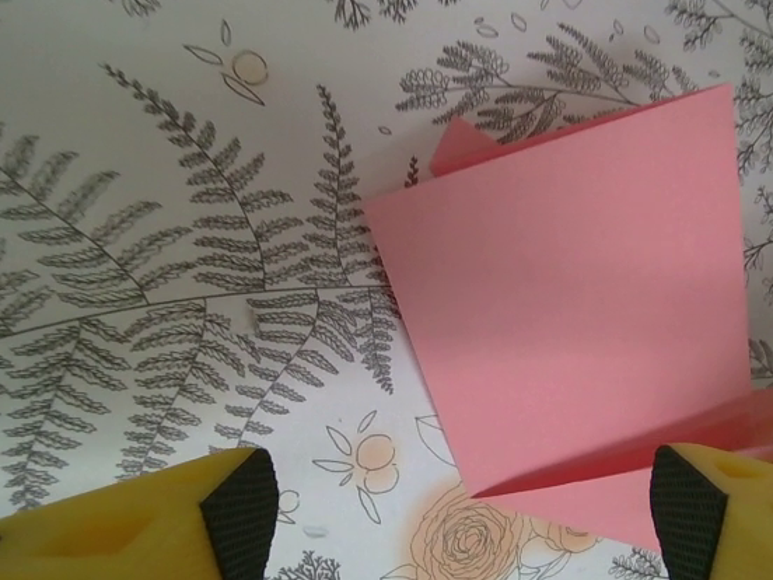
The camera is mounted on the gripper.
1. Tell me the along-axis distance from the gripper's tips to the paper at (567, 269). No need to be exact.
0.06 m
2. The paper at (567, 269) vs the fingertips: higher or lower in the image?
Higher
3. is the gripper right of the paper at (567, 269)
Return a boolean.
False
